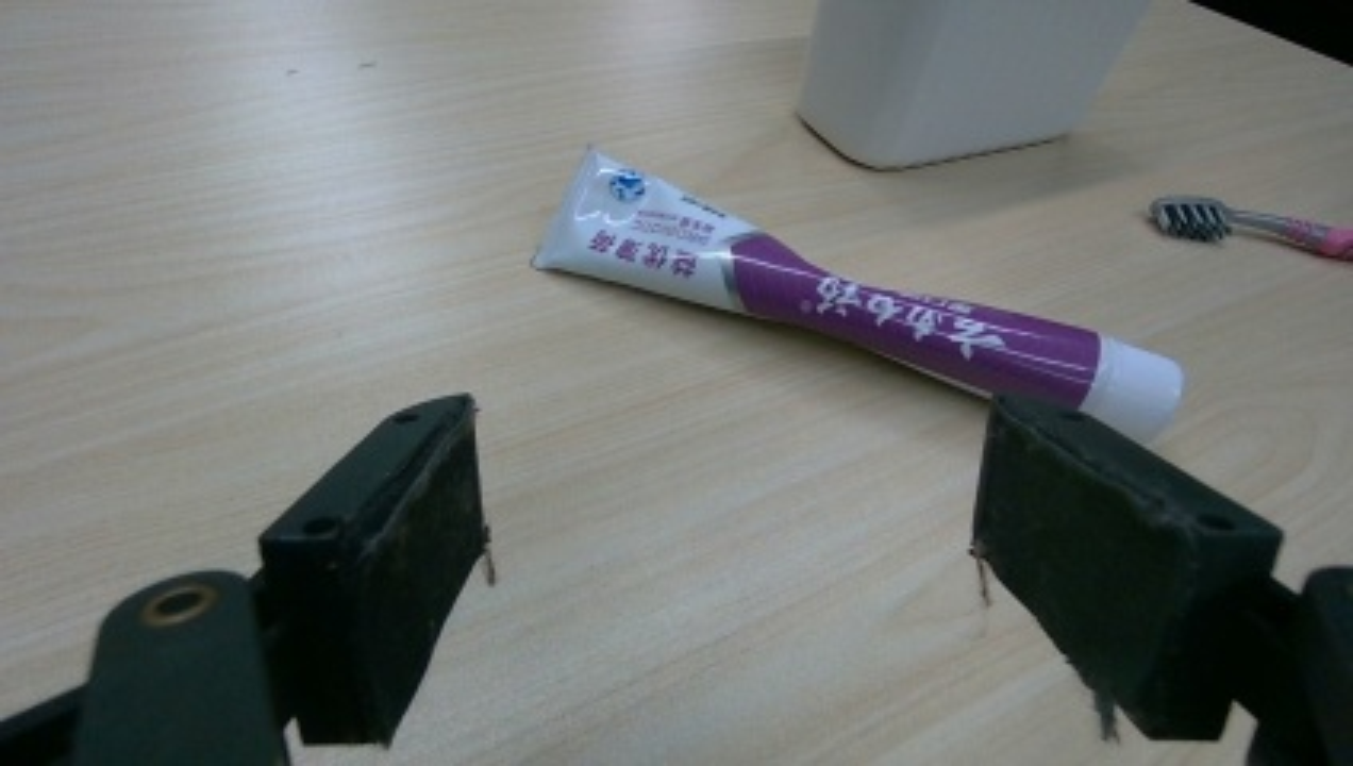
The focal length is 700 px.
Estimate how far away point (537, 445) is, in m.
0.18
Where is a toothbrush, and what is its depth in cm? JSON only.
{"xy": [1191, 215], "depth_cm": 29.9}
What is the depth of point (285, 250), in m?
0.23
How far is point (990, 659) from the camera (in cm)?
15.6
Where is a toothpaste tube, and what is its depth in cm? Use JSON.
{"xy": [636, 234], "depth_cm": 22.2}
